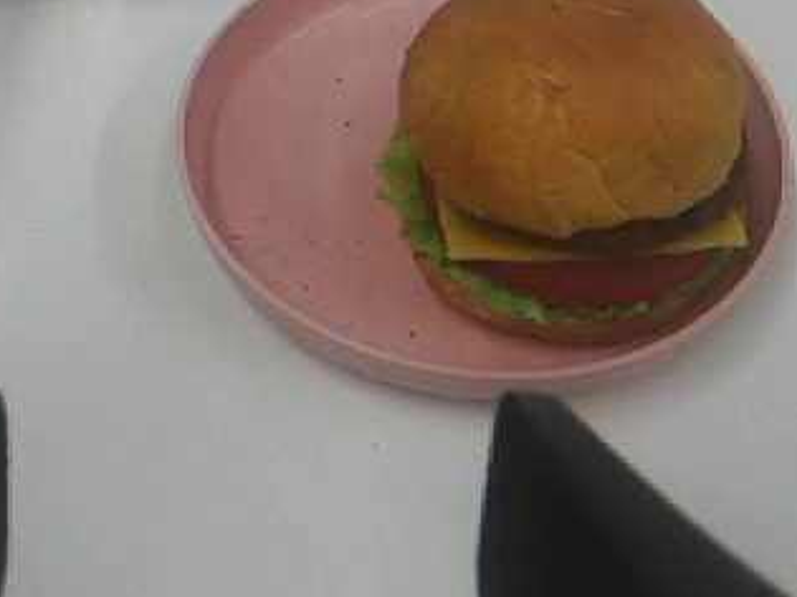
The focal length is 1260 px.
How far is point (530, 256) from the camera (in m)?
0.383
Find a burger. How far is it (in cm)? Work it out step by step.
Position in the image: (560, 168)
Opposite edges: (383, 152), (742, 146)
Apparent span = √((742 − 383)² + (152 − 146)²) = 359 px
Physical span ≈ 11.1 cm
Distance from the camera = focal length × physical span / apparent span = 1260 × 11.1 / 359 = 39.0 cm
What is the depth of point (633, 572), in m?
0.091
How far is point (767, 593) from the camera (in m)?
0.083
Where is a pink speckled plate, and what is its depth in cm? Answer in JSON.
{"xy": [289, 92], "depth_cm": 47.5}
